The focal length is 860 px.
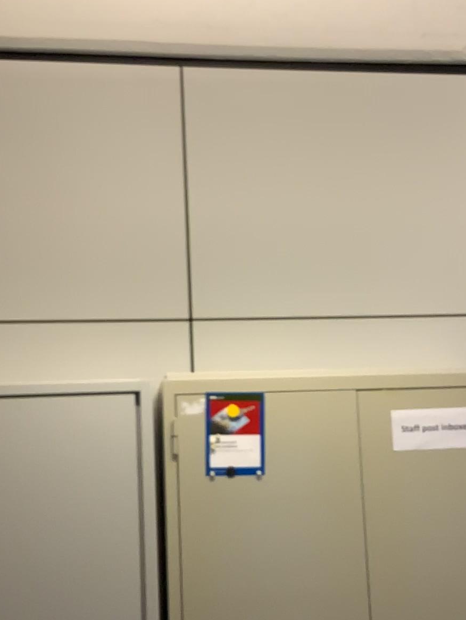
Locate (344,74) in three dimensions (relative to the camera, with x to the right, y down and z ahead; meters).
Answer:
(0.37, -0.78, 2.89)

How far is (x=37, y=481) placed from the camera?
202 cm

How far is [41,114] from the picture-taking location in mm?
2743

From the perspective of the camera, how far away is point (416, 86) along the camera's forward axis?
2.92 m

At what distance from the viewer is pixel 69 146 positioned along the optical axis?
108 inches

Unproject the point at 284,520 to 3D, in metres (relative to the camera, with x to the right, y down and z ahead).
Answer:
(0.13, 0.52, 2.09)

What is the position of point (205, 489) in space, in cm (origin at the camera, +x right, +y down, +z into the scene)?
(-7, 44, 209)

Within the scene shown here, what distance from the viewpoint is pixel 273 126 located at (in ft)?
9.28

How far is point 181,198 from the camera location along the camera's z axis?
9.02ft

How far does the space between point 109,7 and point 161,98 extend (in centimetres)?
32

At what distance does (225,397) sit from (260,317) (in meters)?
0.61

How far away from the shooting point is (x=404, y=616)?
2.08 metres

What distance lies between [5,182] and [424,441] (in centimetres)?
149

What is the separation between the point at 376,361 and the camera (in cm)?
263

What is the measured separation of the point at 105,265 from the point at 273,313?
1.77ft

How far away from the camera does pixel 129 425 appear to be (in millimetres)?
2076

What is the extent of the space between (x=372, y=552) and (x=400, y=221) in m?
1.17
